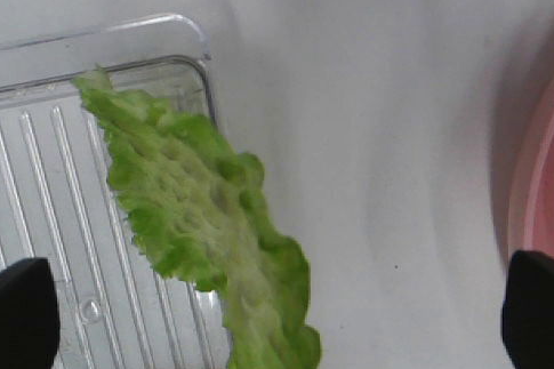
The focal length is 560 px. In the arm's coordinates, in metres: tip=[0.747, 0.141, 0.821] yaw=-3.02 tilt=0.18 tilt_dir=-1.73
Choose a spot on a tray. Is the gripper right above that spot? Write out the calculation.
Tray: pixel (13, 162)
Spot straight below the gripper: (280, 294)
Offset right in the image ≈ -0.091 m
Offset up in the image ≈ 0.009 m
Image right, in the arm's axes = (cos(yaw), sin(yaw)) = (cos(-3.02), sin(-3.02)) = (-0.993, -0.121)
Image up, in the arm's axes = (-sin(yaw), cos(yaw)) = (0.121, -0.993)
Move = offset right · image right + offset up · image up = -0.091 · (-0.993, -0.121) + 0.009 · (0.121, -0.993) = (0.091, 0.002) m
New position = tip + move = (0.747, 0.141) + (0.091, 0.002) = (0.838, 0.143) m
Distance to move = √(0.091² + 0.002²) = 0.091 m
Lined up (within 0.02 m)? 0.091 ≥ 0.02, so no
